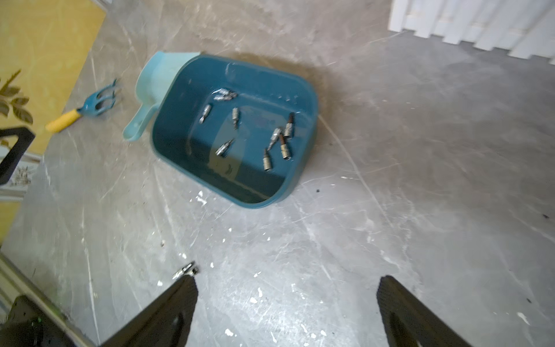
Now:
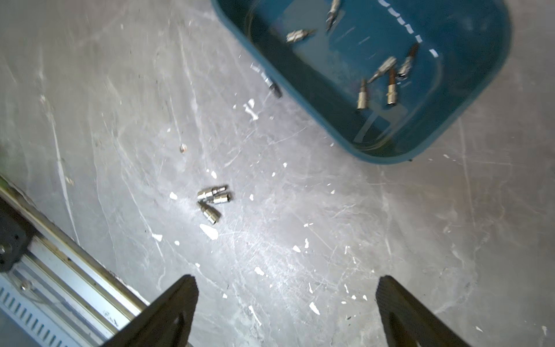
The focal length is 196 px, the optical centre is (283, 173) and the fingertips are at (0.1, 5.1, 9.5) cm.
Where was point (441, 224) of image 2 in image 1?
[363, 235]
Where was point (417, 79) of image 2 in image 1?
[298, 134]
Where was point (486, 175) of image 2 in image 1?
[382, 179]
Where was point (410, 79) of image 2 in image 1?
[294, 136]
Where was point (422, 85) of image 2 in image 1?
[302, 136]
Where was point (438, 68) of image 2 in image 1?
[309, 120]
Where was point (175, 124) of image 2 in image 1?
[156, 227]
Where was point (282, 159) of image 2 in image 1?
[227, 226]
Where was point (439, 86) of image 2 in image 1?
[311, 131]
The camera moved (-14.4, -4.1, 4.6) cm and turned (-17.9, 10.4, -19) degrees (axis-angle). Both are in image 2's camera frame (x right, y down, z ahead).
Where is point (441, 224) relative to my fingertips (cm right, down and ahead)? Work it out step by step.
Match in image 1: (363, 235)
Lens distortion: small
Without the rotation = (363, 235) rotated by (17.9, -10.4, 19) degrees = (309, 186)
Shift in x = 309 − 441 = -132 px
Pixels from centre = 309 − 283 = 26 px
Depth = (focal length × move right − pixels from centre × move ahead) ÷ shift = (196 × (-14.4) − 26 × 4.6) ÷ (-132) = (-2822.4 − 119.6) ÷ (-132) = -2942 ÷ (-132) = 22.3 cm
Right of the camera ≈ 18.0 cm
Down from the camera ≈ 5.4 cm
From the fingertips = (right, down, depth) − fingertips = (18.0, 5.4, 22.3) − (0.1, 5.1, 9.5) = (17.9, 0.3, 12.8) cm
If I closed now, would that point be between the fingertips? no
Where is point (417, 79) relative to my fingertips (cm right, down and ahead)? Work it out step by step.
Match in image 1: (298, 134)
Lens distortion: small
Without the rotation = (298, 134) rotated by (17.9, -10.4, 19) degrees = (287, 67)
Shift in x = 287 − 417 = -130 px
Pixels from centre = 287 − 283 = 4 px
Depth = (focal length × move right − pixels from centre × move ahead) ÷ shift = (196 × (-14.4) − 4 × 4.6) ÷ (-130) = (-2822.4 − 18.4) ÷ (-130) = -2840.8 ÷ (-130) = 21.9 cm
Right of the camera ≈ 15.0 cm
Down from the camera ≈ -9.9 cm
From the fingertips = (right, down, depth) − fingertips = (15.0, -9.9, 21.9) − (0.1, 5.1, 9.5) = (14.9, -15.0, 12.4) cm
If I closed now, would that point be between the fingertips? no
